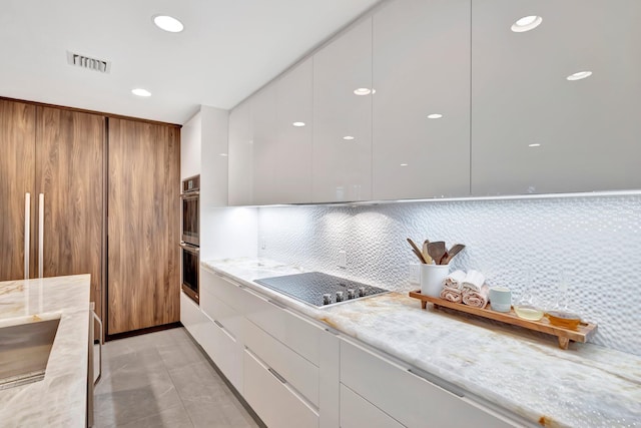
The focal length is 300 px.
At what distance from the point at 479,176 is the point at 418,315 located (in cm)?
69

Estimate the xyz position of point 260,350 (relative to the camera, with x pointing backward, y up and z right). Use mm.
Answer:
(-1858, -840, -367)

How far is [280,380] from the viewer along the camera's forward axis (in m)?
1.67

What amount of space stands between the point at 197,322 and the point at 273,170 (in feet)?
5.90

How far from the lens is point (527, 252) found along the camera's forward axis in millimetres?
1296

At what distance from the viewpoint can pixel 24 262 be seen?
2791mm

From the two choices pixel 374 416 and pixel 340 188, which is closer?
pixel 374 416

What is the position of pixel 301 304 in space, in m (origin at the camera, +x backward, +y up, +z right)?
(-1.54, -0.46, -0.09)

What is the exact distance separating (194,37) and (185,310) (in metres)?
2.76

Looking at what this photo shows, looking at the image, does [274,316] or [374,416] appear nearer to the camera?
[374,416]

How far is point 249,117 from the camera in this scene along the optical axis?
2.64 meters

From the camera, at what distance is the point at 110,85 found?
2.46 metres

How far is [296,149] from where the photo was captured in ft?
6.63

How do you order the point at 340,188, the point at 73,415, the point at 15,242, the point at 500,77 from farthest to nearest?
the point at 15,242 → the point at 340,188 → the point at 500,77 → the point at 73,415

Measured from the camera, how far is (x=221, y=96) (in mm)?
2723

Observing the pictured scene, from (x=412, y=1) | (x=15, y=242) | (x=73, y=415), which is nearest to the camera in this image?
(x=73, y=415)

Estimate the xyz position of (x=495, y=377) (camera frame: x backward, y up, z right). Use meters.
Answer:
(-0.86, -0.47, 0.50)

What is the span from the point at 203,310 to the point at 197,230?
77cm

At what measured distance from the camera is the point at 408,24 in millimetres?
1325

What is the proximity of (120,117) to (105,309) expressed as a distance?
81.0 inches

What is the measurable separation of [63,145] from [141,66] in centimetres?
160

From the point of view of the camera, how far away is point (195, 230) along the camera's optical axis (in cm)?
306

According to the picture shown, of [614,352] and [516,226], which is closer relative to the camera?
[614,352]
